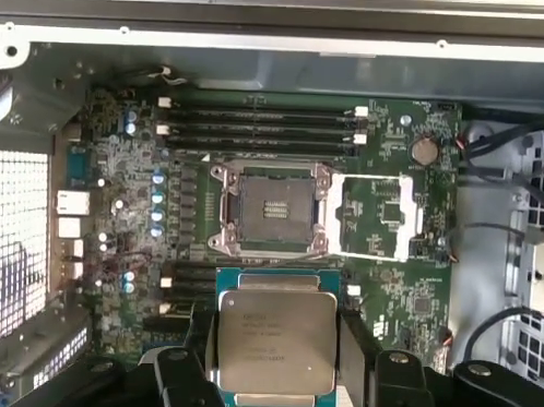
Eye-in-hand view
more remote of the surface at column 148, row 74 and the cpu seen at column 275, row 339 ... surface at column 148, row 74
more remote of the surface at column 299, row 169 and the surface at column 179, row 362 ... surface at column 299, row 169
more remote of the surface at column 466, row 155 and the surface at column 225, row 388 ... surface at column 466, row 155
